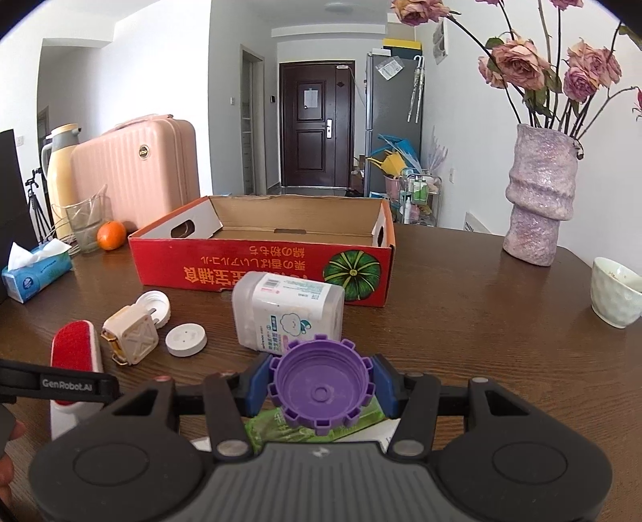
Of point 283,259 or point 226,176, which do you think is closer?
point 283,259

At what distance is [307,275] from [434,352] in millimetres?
148

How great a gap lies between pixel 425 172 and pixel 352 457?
7.601 feet

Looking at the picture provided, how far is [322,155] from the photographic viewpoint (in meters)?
4.34

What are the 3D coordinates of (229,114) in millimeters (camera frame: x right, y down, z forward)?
(-987, -1889, 2701)

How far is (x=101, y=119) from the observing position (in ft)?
7.46

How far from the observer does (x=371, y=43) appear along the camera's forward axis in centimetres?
324.7

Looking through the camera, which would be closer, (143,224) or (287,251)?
(287,251)

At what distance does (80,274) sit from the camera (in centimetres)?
39.6

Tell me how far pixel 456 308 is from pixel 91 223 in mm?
670

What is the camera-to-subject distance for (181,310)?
1.015 ft

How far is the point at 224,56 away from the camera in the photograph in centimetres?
224.5

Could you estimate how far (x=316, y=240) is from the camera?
49.1 centimetres

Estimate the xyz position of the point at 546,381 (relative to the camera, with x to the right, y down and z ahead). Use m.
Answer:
(0.208, 0.084, 0.209)

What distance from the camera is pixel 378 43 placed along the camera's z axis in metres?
3.24

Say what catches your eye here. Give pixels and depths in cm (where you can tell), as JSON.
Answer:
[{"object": "red cardboard box", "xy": [261, 266]}, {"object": "purple cap", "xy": [320, 388], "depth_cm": 13.5}]

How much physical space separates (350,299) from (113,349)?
24.6 centimetres
